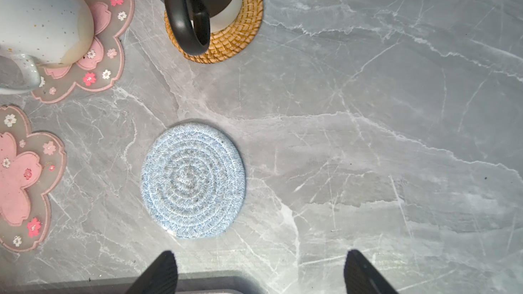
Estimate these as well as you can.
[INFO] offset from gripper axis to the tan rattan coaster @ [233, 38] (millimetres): 24 to the left; 51 up
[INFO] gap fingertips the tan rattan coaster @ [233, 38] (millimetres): 205
